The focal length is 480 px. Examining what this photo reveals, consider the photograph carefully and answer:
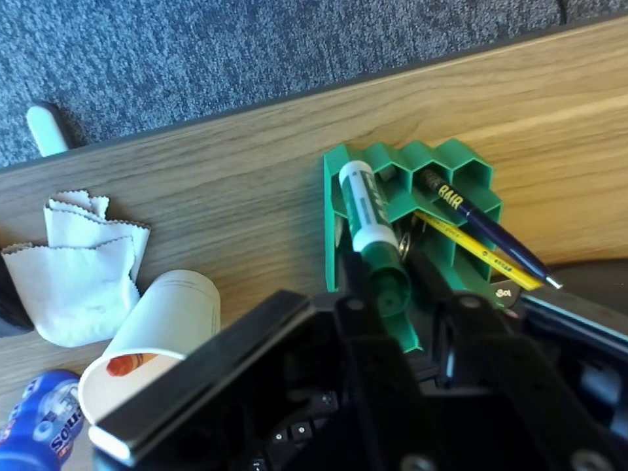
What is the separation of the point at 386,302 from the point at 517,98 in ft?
0.754

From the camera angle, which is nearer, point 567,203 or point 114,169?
point 114,169

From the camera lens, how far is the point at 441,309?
0.129 metres

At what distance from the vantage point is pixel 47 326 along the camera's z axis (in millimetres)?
378

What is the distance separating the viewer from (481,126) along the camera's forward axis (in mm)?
325

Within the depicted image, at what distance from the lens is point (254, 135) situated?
0.323m

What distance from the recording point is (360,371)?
0.092m

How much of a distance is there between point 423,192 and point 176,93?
855 millimetres

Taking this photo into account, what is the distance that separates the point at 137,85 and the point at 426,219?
2.958 feet

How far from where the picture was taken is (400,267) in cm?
15.5

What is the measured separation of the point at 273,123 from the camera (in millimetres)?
319

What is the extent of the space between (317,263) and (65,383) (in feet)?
0.776

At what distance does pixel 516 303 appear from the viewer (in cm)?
36.9

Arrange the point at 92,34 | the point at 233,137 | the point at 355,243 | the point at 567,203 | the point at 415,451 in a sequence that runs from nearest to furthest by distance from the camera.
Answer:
the point at 415,451
the point at 355,243
the point at 233,137
the point at 567,203
the point at 92,34

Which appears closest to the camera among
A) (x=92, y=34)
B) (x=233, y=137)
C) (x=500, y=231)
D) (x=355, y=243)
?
(x=355, y=243)

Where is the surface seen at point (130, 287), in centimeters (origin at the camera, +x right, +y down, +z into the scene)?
(-14.0, 4.0, 36.2)

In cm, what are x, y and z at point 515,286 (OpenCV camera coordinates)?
(15.1, 3.9, 36.4)

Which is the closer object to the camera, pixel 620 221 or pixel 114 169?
pixel 114 169

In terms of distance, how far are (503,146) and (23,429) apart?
403 mm

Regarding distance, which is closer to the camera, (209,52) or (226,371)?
(226,371)

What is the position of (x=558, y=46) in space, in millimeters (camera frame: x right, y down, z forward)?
(152, -118, 302)

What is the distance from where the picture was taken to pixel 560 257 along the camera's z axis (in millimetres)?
376

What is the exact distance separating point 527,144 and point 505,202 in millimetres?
44
